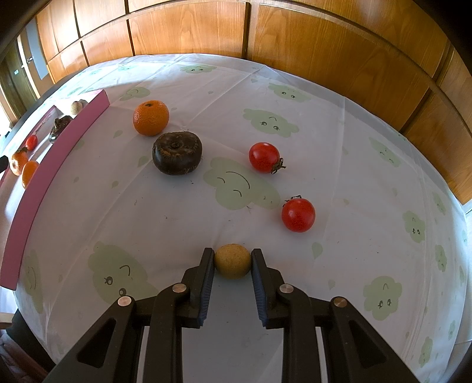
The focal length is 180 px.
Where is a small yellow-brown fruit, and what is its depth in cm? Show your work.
Position in the image: (232, 261)
Endpoints: (232, 243), (232, 279)
Apparent span = 279 - 243 = 36 px
Physical span ≈ 2.3 cm
Depth = focal length · physical span / apparent span = 180 · 2.3 / 36 = 11.5 cm
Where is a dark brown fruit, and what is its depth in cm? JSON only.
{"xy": [177, 152], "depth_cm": 13.3}
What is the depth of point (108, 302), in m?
0.097
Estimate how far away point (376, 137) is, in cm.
20.9
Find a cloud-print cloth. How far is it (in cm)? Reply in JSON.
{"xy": [339, 177], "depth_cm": 16.4}
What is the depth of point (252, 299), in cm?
11.1
